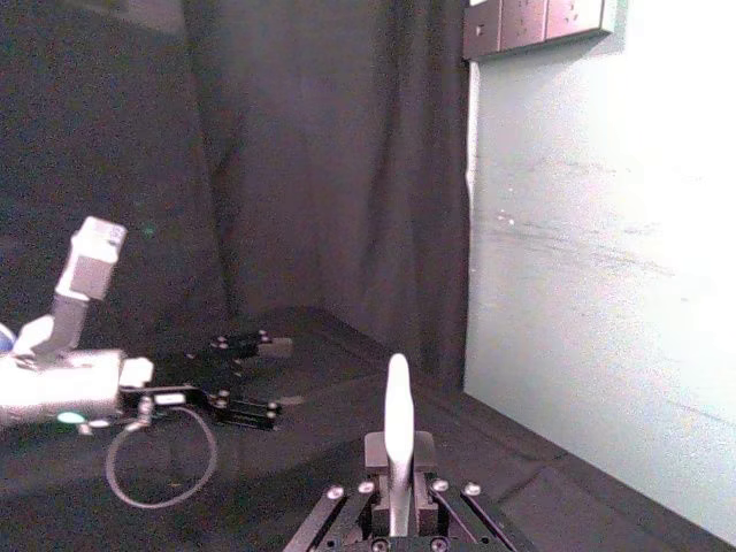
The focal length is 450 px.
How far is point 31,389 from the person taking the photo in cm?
34.9

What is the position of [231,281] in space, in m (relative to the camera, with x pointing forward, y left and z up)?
(0.861, 0.258, -0.008)

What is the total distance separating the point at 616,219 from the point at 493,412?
369mm

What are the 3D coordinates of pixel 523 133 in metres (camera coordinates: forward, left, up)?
(0.798, -0.277, 0.253)

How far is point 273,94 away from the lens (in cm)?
78.6

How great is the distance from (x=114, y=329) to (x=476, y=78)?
0.802 meters

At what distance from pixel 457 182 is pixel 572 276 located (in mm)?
280

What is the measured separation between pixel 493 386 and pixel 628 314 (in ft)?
1.099

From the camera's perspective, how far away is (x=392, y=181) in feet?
2.928

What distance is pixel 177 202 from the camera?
77.2 cm

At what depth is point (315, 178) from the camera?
859mm

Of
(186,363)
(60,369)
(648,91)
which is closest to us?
(60,369)

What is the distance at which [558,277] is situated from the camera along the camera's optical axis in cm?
78.8

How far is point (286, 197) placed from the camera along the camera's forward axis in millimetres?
853

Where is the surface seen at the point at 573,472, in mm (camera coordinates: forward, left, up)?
(444, -203, -193)

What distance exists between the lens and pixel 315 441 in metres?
0.504

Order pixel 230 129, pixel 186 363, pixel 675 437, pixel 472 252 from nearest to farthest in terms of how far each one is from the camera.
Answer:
pixel 186 363 < pixel 675 437 < pixel 230 129 < pixel 472 252

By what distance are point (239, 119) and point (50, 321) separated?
0.531 m

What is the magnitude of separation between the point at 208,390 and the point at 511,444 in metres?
0.319

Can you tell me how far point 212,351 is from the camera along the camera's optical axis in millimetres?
433

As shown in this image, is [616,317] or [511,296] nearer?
[616,317]

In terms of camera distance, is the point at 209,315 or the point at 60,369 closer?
the point at 60,369

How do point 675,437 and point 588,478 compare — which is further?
point 675,437
